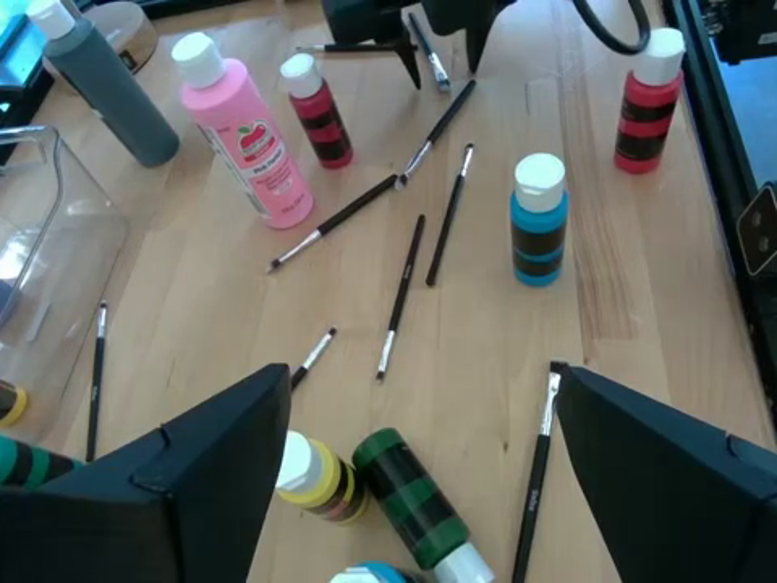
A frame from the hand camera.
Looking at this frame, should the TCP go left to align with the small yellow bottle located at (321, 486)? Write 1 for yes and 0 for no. 1
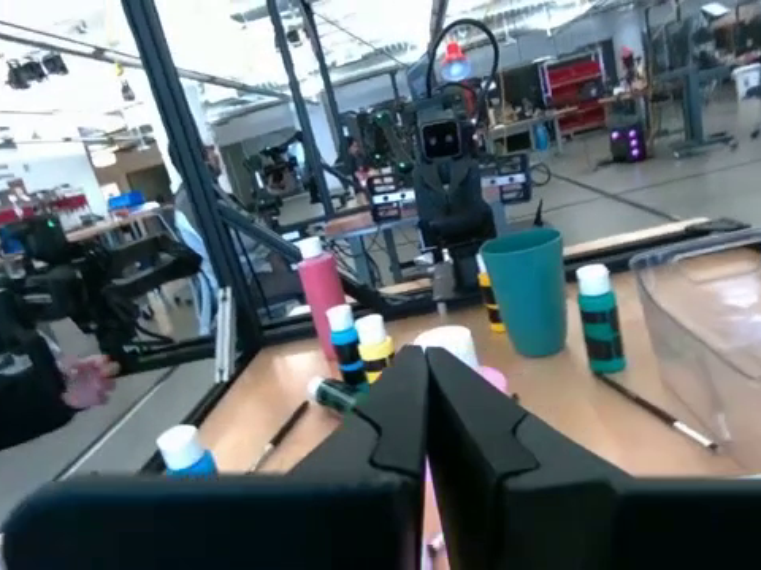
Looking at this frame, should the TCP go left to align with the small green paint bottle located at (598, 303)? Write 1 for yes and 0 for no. 0
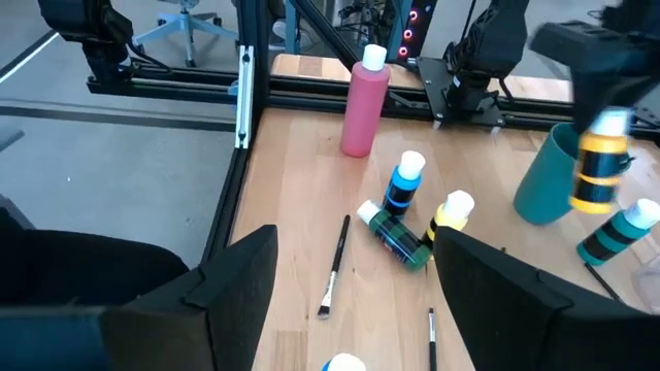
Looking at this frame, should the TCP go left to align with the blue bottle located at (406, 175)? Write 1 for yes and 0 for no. 0
